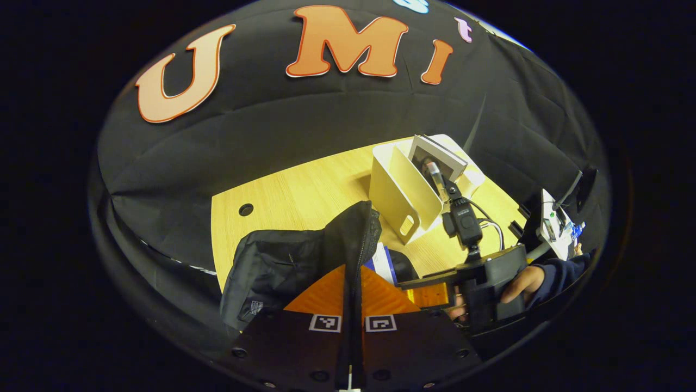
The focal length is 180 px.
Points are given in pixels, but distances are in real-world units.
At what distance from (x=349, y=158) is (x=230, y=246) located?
1.820ft

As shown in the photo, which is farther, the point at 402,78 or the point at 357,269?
the point at 402,78

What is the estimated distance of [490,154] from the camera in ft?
2.96

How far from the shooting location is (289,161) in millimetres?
591

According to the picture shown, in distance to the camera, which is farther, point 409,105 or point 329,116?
point 409,105

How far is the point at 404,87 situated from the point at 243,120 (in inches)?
21.98

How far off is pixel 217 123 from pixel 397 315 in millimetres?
544

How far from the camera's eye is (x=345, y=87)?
1.372 feet

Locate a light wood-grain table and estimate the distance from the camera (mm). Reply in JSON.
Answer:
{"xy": [304, 190], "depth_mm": 556}

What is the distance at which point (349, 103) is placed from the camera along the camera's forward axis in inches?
18.92

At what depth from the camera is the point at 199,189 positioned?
1.497 feet

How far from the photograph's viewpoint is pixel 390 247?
0.44 meters

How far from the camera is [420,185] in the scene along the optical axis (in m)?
0.41

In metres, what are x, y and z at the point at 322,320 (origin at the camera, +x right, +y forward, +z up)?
(-0.012, 0.063, -0.065)

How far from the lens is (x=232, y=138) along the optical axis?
1.284 ft

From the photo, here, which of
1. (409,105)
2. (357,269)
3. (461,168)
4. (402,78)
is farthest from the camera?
(409,105)

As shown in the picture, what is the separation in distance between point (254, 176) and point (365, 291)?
1.978ft

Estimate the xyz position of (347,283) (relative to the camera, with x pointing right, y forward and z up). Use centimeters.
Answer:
(0.0, 10.8, -6.5)
